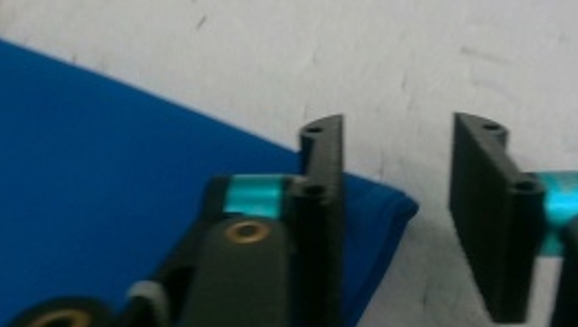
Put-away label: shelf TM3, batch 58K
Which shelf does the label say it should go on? The label says it should go on shelf TM3.
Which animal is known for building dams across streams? Beavers are known for building dams across streams.
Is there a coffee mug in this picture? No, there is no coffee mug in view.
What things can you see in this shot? I can see a two-fingered black gripper with shiny teal parts, some blue fabric and a whitish surface.
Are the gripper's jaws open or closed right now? The gripper's jaws are open, with a gap between them.
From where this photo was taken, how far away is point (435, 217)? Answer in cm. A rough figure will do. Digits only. 11
